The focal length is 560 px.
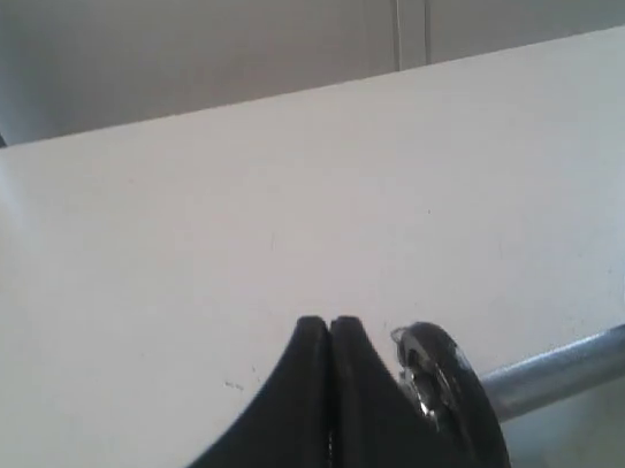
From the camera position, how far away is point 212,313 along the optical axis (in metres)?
0.416

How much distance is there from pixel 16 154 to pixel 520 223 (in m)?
0.587

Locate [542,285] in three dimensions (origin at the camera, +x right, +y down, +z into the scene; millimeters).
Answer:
(158, 35, 391)

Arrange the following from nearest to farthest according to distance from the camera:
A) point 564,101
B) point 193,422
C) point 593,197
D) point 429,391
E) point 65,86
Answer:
point 429,391, point 193,422, point 593,197, point 564,101, point 65,86

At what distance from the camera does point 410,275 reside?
418 millimetres

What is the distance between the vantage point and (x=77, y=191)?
595mm

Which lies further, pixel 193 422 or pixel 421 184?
pixel 421 184

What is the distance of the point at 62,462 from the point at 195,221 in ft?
0.763

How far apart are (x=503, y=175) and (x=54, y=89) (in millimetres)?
882

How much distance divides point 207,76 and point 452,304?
838mm

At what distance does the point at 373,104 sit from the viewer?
676 millimetres

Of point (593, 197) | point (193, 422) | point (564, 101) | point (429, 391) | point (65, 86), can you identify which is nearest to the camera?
point (429, 391)

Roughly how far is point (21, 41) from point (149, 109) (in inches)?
9.49

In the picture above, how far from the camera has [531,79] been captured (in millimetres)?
672

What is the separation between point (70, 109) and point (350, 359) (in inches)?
44.39

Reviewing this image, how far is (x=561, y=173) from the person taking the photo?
1.637ft

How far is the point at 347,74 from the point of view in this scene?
1.125 m

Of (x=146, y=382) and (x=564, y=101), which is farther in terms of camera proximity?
(x=564, y=101)

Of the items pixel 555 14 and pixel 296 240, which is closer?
pixel 296 240

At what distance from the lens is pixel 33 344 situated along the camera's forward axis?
1.366 feet

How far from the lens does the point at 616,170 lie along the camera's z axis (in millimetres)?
491

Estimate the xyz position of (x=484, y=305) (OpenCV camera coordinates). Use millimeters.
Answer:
(115, 48, 383)

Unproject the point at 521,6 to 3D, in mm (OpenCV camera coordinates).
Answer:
(413, -450, 1102)
